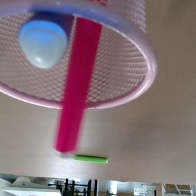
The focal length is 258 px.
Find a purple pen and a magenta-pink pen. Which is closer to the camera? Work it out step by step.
Purple pen: at (44, 38), depth ≈ 10.4 cm
Magenta-pink pen: at (78, 84), depth ≈ 13.9 cm
Comparison: 10.4 < 13.9
Closer: purple pen
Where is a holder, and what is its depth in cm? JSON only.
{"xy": [119, 64], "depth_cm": 14.1}
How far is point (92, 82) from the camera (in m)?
0.155
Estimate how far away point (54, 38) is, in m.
0.105
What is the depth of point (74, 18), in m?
0.111
